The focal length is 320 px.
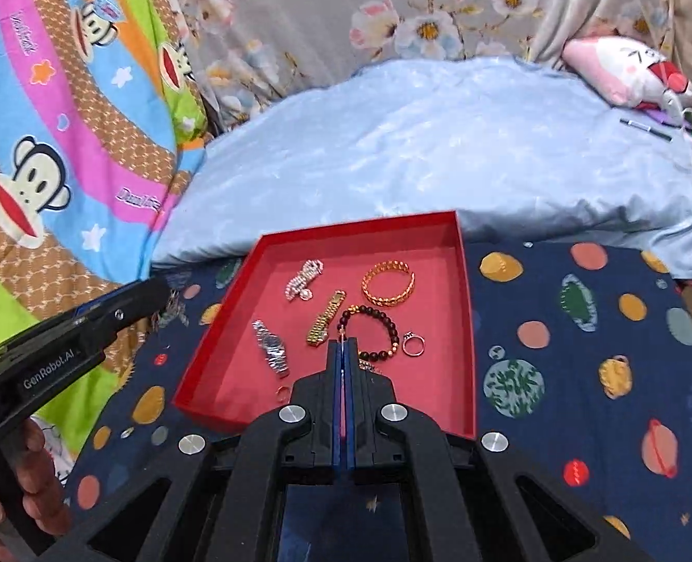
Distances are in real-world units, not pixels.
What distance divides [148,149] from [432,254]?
0.686 metres

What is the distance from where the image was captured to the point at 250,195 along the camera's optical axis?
52.0cm

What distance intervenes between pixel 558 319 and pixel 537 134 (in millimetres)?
379

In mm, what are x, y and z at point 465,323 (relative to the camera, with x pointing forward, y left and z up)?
(257, -101, -36)

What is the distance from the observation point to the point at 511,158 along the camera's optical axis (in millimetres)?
405

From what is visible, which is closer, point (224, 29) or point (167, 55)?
point (167, 55)

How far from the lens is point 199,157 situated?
75.7 cm

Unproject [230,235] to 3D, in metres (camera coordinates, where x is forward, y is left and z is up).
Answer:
(0.442, 0.167, 0.065)

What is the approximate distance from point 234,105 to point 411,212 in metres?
1.018

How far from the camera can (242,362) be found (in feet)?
1.039

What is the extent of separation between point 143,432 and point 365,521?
0.839 feet

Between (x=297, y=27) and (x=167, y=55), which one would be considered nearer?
(x=167, y=55)

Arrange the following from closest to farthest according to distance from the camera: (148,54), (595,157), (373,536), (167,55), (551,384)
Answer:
(373,536) → (551,384) → (595,157) → (148,54) → (167,55)

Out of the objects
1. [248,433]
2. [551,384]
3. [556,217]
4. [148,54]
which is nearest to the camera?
[248,433]

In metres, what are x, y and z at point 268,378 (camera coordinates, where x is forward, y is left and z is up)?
(0.294, 0.075, -0.095)

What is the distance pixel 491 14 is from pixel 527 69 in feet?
0.697

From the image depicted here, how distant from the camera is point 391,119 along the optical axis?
628mm

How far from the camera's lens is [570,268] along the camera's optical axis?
28.3cm

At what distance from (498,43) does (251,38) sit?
82.3 centimetres

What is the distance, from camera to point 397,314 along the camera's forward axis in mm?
310

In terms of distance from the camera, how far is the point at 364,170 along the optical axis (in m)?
0.474

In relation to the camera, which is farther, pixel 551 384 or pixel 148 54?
pixel 148 54

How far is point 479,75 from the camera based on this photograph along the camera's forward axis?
742 millimetres
